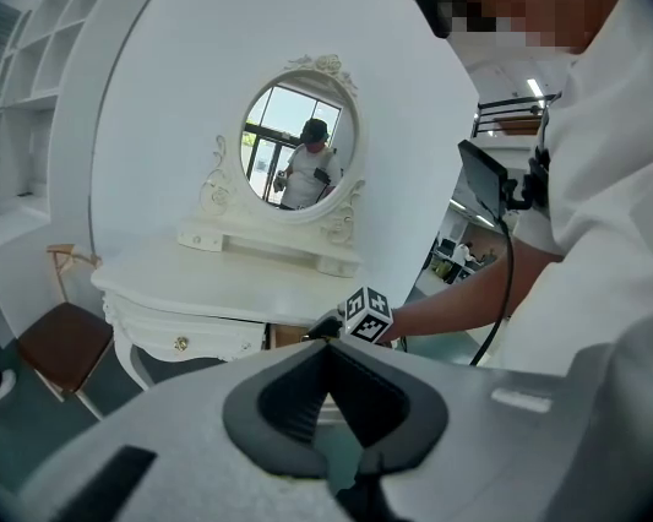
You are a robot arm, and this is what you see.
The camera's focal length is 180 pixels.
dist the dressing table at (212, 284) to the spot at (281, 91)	76 cm
